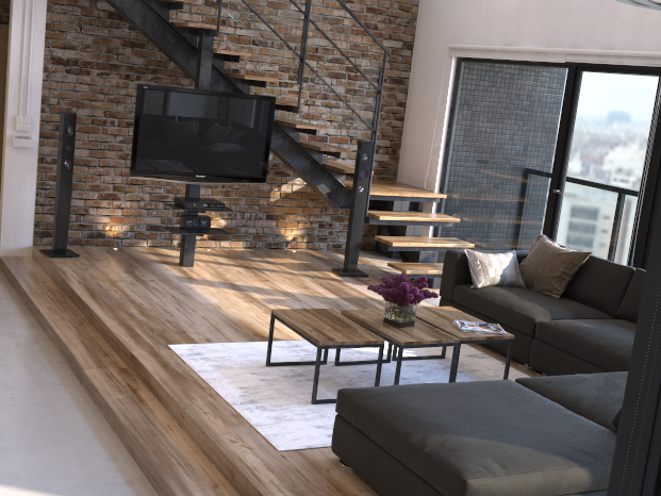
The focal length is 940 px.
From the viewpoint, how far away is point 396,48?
9.50 meters

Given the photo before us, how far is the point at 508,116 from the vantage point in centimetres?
839

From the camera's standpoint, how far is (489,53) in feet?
27.9

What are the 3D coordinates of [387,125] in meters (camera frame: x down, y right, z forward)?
(-1.25, 0.58, 9.64)

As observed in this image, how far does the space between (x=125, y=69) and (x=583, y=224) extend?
412 cm

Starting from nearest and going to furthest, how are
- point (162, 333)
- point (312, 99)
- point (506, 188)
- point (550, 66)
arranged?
point (162, 333), point (550, 66), point (506, 188), point (312, 99)

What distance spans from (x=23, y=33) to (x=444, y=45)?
390cm

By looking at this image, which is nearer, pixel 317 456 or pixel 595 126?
pixel 317 456

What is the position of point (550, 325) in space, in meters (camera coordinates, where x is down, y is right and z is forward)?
(0.49, 1.39, 6.03)

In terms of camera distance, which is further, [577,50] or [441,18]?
[441,18]

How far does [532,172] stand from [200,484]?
15.9 ft

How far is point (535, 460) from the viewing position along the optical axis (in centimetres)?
370

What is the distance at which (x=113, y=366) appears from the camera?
5.59m

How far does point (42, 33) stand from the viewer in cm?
786

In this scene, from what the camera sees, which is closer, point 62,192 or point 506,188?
point 62,192

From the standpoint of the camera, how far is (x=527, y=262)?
6.97 metres

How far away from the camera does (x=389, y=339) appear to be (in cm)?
528

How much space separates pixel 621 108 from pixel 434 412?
407 cm

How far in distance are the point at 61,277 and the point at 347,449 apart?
374 cm

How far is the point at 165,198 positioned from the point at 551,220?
3.46 metres

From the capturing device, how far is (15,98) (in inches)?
310

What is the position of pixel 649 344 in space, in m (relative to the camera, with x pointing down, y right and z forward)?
(0.23, 0.75, 2.26)

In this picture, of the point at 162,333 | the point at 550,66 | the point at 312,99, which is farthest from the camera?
the point at 312,99
